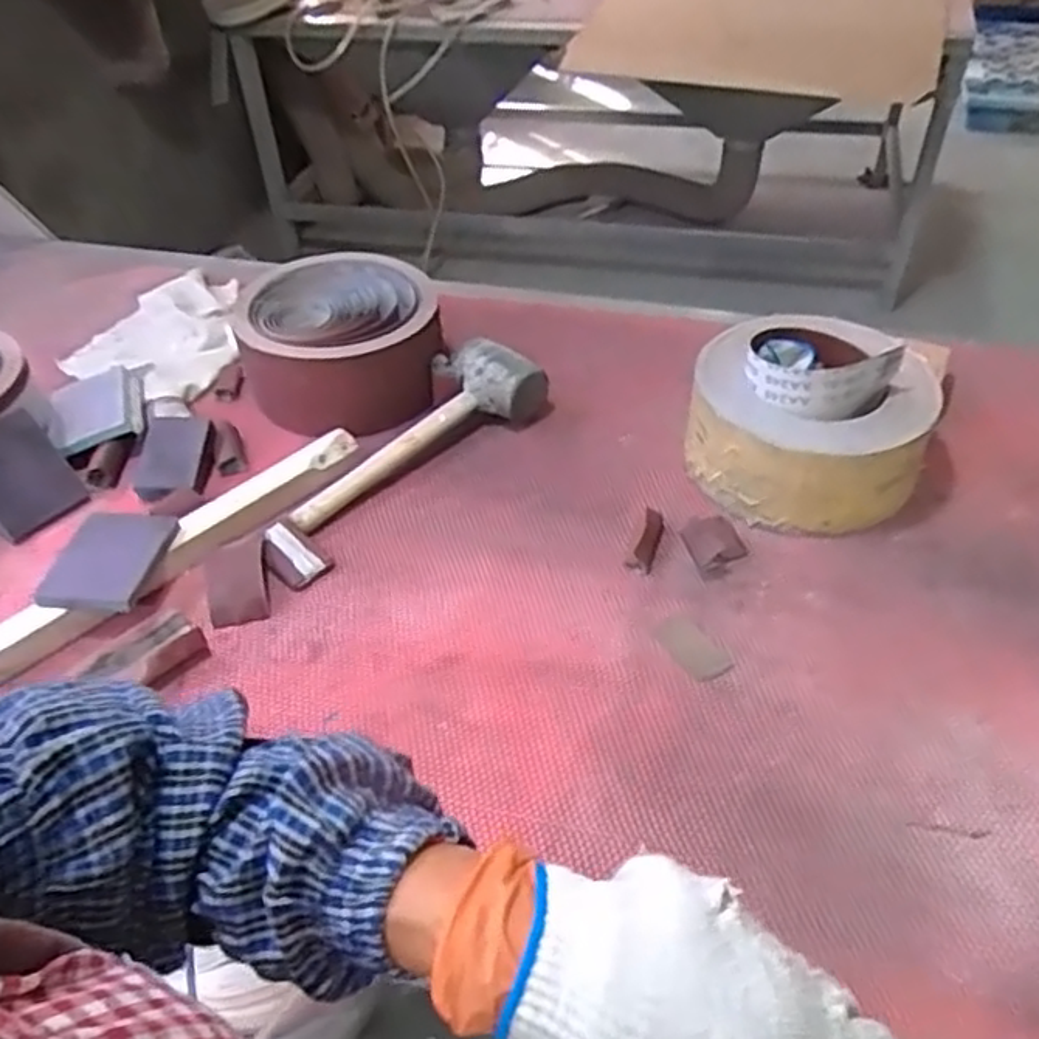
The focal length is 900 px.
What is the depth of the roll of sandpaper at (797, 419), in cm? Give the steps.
Edges: (686, 417), (940, 417)
Actual size ≈ 28.8 cm
Size in the image = 940 - 686 = 254 px
Depth = focal length · actual size / size in the image = 900 · 28.8 / 254 = 102.0 cm
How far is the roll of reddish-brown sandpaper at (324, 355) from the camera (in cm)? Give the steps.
Edges: (238, 344), (444, 344)
Actual size ≈ 26.9 cm
Size in the image = 444 - 238 = 206 px
Depth = focal length · actual size / size in the image = 900 · 26.9 / 206 = 117.5 cm
